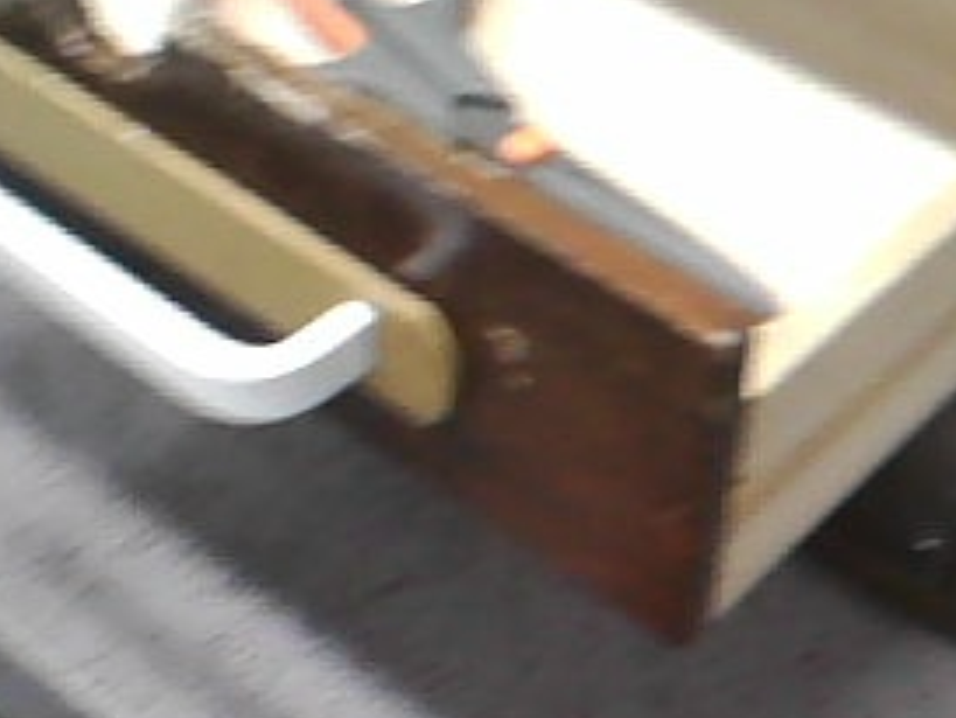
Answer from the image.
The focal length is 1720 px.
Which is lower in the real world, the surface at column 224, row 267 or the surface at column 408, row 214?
The surface at column 224, row 267 is lower.
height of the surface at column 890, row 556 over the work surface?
It's 2.0 cm up.
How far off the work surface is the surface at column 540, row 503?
It's 12.3 cm up.
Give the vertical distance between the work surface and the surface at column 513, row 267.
Its height is 17.7 cm.
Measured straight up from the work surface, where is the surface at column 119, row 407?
It's 0.0 cm up.
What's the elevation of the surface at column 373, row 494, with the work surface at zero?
It's 0.0 cm up.
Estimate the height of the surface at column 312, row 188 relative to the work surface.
Its height is 16.9 cm.
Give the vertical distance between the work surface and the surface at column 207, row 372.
It's 14.6 cm up.
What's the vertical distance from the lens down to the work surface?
It's 35.8 cm up.
